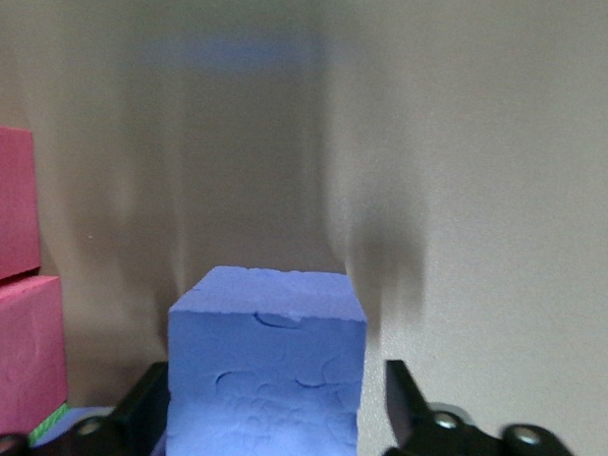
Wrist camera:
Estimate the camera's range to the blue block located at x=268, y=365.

12 cm.

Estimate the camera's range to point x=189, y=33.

16 cm.

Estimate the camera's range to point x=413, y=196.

17 cm.

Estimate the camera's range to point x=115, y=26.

16 cm.

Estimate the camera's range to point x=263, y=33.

16 cm.

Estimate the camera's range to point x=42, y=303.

16 cm.

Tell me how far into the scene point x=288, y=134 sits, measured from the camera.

16 cm.

